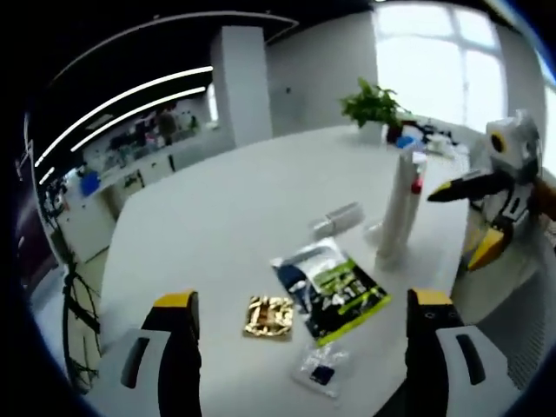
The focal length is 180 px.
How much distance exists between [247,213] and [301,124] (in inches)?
112.42

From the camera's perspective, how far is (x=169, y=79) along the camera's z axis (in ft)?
9.078

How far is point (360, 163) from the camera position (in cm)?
63.7

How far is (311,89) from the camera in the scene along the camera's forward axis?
7.730 ft

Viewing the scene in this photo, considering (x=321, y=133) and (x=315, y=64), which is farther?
(x=315, y=64)

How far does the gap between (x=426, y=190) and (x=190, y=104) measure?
506.4cm

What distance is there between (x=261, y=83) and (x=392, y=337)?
3.034 metres

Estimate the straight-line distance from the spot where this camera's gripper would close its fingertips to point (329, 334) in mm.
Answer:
120

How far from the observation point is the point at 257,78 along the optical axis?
2161 millimetres

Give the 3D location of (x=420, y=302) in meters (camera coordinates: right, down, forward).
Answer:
(0.067, 0.048, 0.075)

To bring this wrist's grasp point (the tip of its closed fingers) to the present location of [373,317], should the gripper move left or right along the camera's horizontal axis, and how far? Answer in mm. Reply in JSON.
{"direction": "right", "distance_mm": 101}

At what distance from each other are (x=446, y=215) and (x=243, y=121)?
2704 millimetres

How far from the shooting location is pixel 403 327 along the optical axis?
0.174 m

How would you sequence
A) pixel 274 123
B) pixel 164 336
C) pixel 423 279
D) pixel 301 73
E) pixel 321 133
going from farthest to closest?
pixel 274 123
pixel 301 73
pixel 321 133
pixel 423 279
pixel 164 336

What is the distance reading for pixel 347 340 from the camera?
6.97 inches

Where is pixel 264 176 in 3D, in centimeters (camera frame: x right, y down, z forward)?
(-10.6, -12.5, 60.2)

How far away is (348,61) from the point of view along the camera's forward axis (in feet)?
5.756

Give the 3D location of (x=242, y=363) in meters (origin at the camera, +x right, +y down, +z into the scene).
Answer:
(-0.063, 0.176, 0.159)

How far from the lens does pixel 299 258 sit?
0.294 meters

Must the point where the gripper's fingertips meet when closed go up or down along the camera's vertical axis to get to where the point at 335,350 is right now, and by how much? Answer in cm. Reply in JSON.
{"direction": "down", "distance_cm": 10.6}

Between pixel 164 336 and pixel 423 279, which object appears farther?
pixel 423 279

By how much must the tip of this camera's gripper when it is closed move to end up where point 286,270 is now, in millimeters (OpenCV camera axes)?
(-13, 36, 151)

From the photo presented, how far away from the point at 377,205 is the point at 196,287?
40.9 centimetres

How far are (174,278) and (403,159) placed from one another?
388 mm

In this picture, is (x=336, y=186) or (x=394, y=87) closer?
(x=336, y=186)

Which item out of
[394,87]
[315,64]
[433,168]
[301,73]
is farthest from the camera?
[301,73]

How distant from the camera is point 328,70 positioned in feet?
6.622
